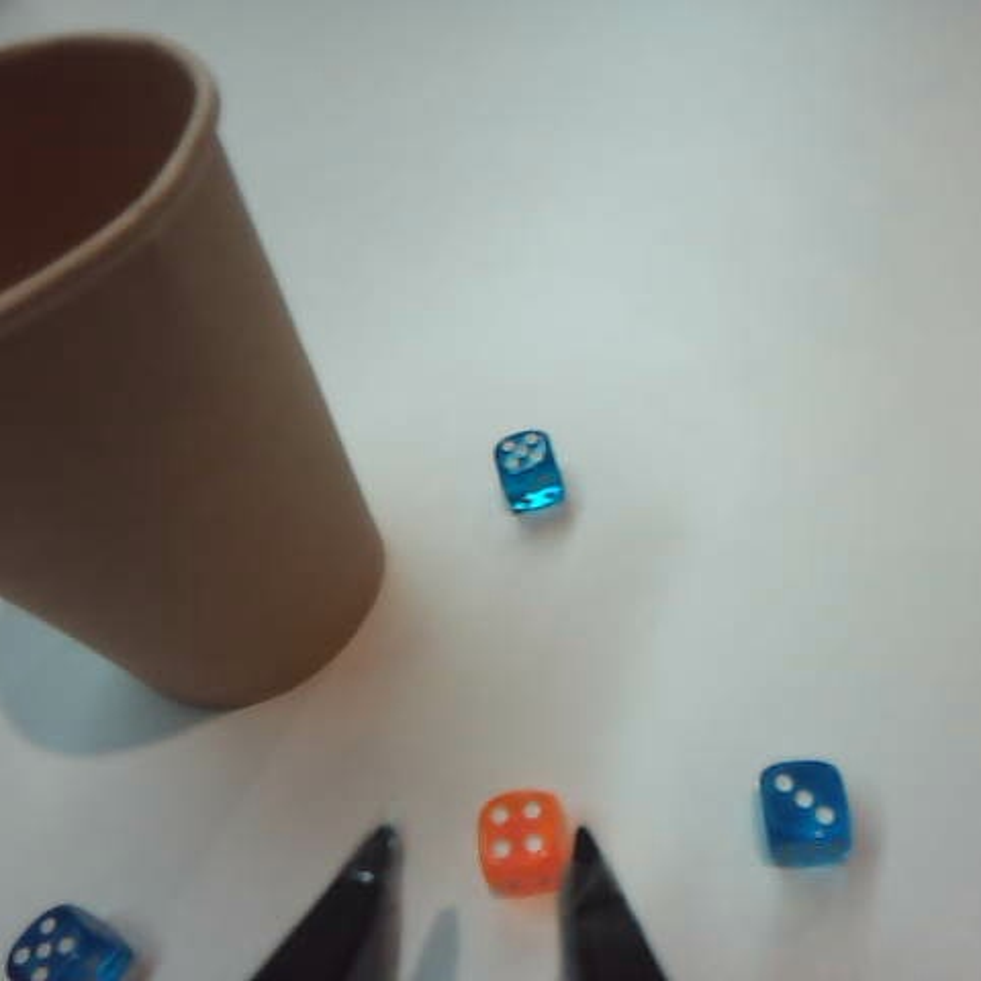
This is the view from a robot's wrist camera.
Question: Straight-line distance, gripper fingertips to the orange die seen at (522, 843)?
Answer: 0.041 m

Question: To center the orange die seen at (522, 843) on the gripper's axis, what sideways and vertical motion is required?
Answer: right: 0.002 m, then down: 0.030 m

